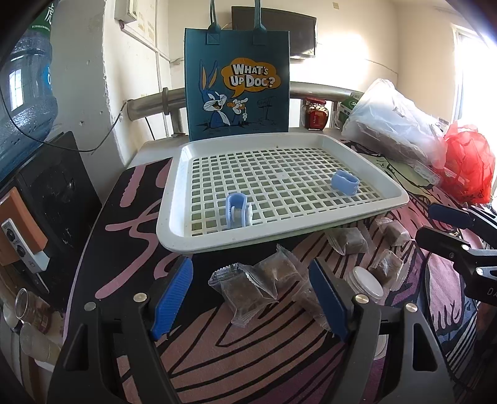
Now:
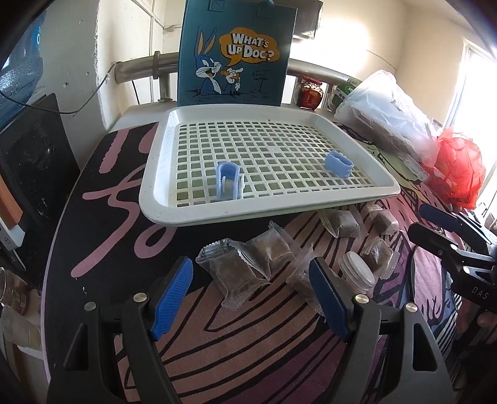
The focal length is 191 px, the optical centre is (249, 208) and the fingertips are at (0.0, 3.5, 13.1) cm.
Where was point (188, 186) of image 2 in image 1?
[201, 217]
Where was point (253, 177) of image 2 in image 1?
[262, 205]
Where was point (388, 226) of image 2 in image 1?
[398, 237]
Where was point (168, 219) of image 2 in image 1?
[182, 247]
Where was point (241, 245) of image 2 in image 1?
[249, 268]
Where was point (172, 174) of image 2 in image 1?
[187, 207]
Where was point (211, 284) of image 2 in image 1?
[223, 305]
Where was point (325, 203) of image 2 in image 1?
[331, 222]
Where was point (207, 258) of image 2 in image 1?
[219, 281]
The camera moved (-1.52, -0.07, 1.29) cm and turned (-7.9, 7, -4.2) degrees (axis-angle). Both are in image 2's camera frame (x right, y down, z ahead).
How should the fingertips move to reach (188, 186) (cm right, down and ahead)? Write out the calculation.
In image 1: (201, 217)
Lens distortion: too large to triangulate
Depth by eye: about 18.5 cm
Right of the camera: about -6.2 cm
Down from the camera: about -2.2 cm
Offset = (right, down, depth) - fingertips = (-6.2, -2.2, 18.5) - (0.0, 3.5, 13.1) = (-6.2, -5.7, 5.4) cm
Would the fingertips close on that exact spot? no
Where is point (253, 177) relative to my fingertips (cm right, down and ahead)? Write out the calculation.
In image 1: (262, 205)
Lens distortion: small
Corrected for the turn = (262, 205) rotated by (7.9, -7, 4.2) degrees = (240, 179)
Shift in x = 240 - 253 = -13 px
Pixels from centre = 240 - 249 = -9 px
Depth = (focal length * move right - pixels from centre * move ahead) / shift = (191 * (-1.52) - (-9) * 1.29) / (-13) = (-290.32 - (-11.61)) / (-13) = -278.71 / (-13) = 21.4 cm
Right of the camera = (x - centre x) * depth / focal length = (253 - 249) * 21.4 / 191 = 0.4 cm
Down from the camera = (y - centre y) * depth / focal length = (177 - 208) * 21.4 / 191 = -3.5 cm
Offset = (right, down, depth) - fingertips = (0.4, -3.5, 21.4) - (0.0, 3.5, 13.1) = (0.4, -7.0, 8.3) cm
Would the fingertips close on that exact spot? no
